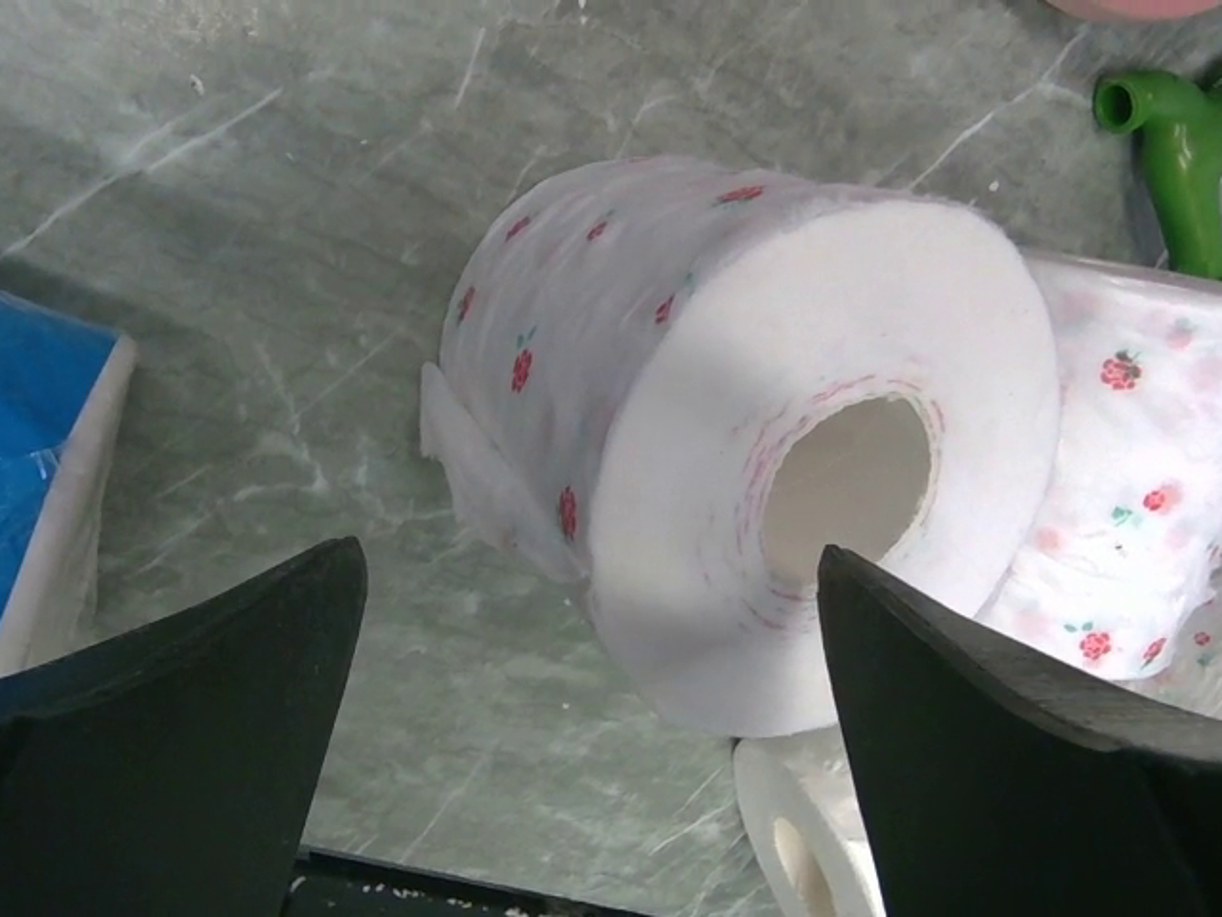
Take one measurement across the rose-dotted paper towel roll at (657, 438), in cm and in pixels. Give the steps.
Physical span ~ 15.5 cm
Edges: (422, 401), (1038, 500)
Apparent span = sqrt((1038 - 422)**2 + (500 - 401)**2) = 624 px
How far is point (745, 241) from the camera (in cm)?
13.2
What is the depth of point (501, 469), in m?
0.177
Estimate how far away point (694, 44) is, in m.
0.230
